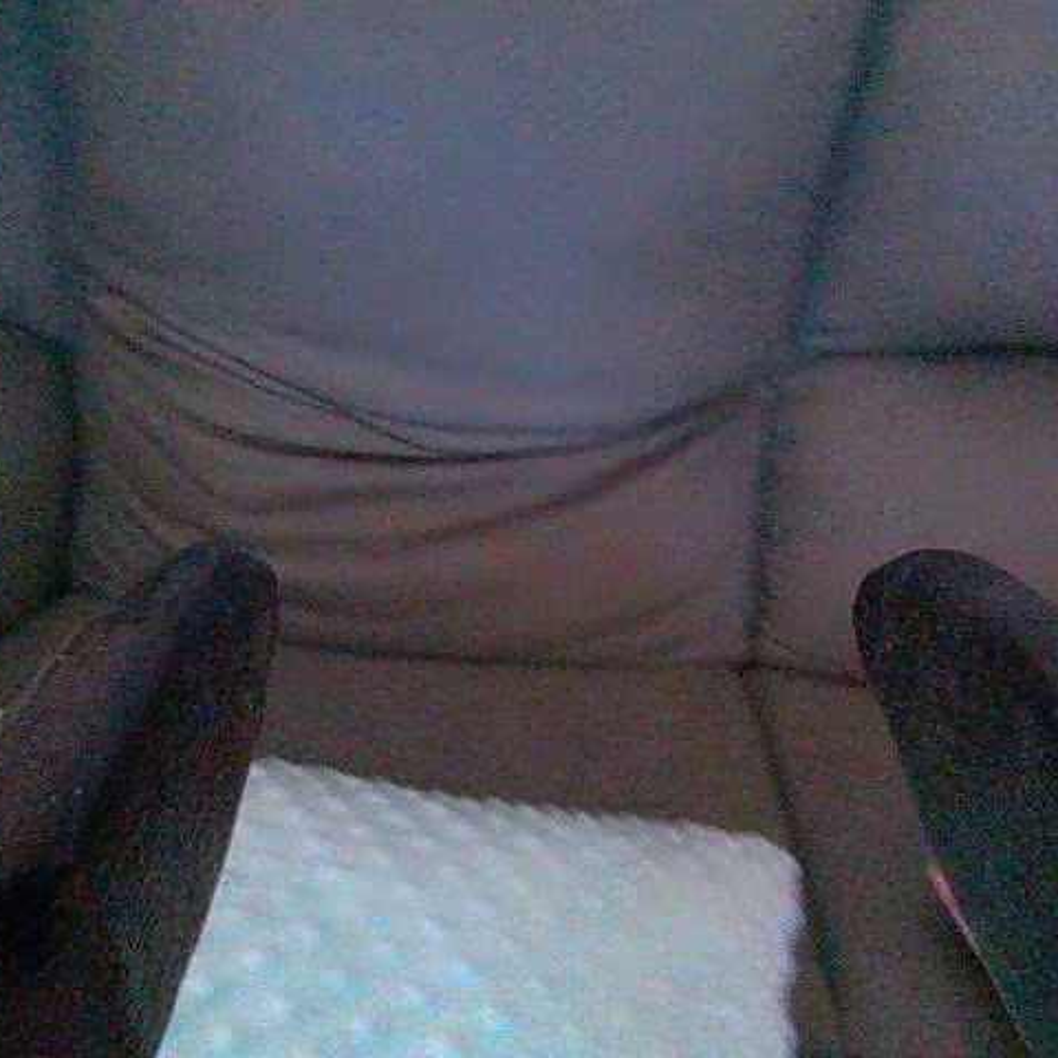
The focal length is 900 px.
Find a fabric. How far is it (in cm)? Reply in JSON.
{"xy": [439, 274], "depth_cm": 54.1}
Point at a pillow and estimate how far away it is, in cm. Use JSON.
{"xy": [391, 920], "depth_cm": 32.9}
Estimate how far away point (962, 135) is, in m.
0.54
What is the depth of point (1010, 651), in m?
0.08
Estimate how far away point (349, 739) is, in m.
0.54
